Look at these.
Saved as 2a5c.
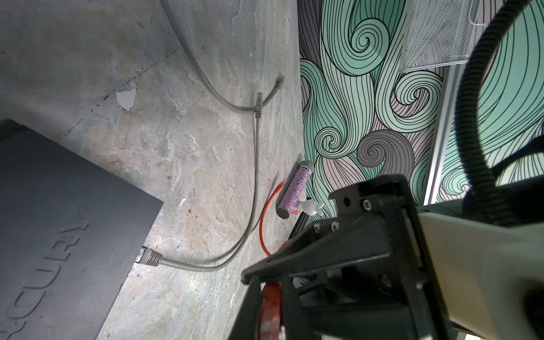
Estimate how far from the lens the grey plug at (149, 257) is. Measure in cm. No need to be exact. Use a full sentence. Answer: The camera is separated from the grey plug at (149, 257) by 18 cm.
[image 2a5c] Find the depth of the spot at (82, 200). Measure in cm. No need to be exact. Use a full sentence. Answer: The camera's distance to the spot at (82, 200) comes out to 13 cm.
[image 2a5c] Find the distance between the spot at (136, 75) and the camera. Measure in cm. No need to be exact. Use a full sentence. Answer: The camera is separated from the spot at (136, 75) by 18 cm.
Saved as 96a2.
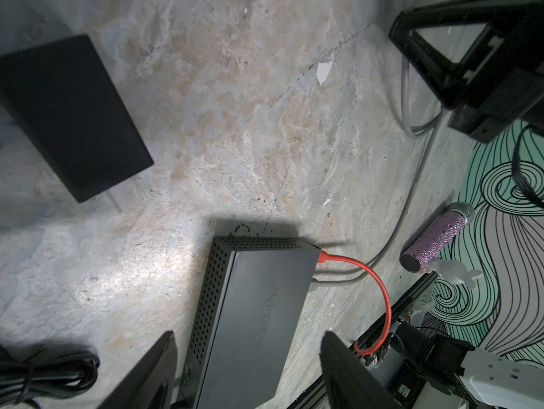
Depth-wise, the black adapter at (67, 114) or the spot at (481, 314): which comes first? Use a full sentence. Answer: Out of the black adapter at (67, 114) and the spot at (481, 314), closest to the camera is the black adapter at (67, 114).
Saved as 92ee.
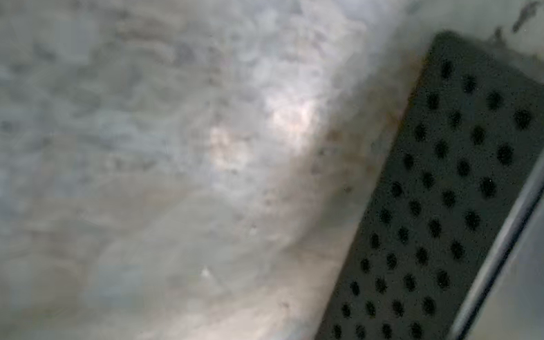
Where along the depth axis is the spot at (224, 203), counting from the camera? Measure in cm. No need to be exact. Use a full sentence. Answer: The distance between the lens and the spot at (224, 203) is 7 cm.
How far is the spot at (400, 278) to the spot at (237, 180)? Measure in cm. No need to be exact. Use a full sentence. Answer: The estimated distance from the spot at (237, 180) to the spot at (400, 278) is 3 cm.
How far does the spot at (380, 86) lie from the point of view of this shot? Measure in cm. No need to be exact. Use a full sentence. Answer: The scene depth at the spot at (380, 86) is 7 cm.
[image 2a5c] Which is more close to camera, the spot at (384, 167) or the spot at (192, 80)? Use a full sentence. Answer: Of the spot at (384, 167) and the spot at (192, 80), the lower depth value goes to the spot at (192, 80).
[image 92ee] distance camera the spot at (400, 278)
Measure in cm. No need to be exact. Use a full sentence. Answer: Looking through the camera, the spot at (400, 278) is about 7 cm away.
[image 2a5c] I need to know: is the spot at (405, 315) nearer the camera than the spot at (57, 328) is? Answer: Yes.
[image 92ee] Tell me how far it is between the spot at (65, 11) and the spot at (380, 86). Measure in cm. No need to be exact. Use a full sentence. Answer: Going straight from the spot at (65, 11) to the spot at (380, 86) covers 4 cm.
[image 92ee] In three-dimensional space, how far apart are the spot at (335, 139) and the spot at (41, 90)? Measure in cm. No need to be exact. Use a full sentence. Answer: Between the spot at (335, 139) and the spot at (41, 90), the distance is 4 cm.
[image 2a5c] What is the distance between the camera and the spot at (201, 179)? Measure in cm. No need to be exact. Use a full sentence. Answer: The distance from the camera to the spot at (201, 179) is 25 cm.
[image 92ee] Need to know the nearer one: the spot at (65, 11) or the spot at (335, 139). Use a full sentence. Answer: Looking at the spot at (65, 11) and the spot at (335, 139), the camera sits closer to the spot at (65, 11).
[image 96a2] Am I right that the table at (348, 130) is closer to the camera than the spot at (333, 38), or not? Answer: No.
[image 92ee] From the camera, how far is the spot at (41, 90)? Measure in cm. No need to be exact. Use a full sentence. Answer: The spot at (41, 90) is at a depth of 5 cm.
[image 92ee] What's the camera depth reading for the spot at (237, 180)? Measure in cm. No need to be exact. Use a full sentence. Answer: The spot at (237, 180) sits 7 cm from the camera.
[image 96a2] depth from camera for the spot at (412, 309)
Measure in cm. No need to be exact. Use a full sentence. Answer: Along the camera's viewing axis, the spot at (412, 309) is 61 cm out.
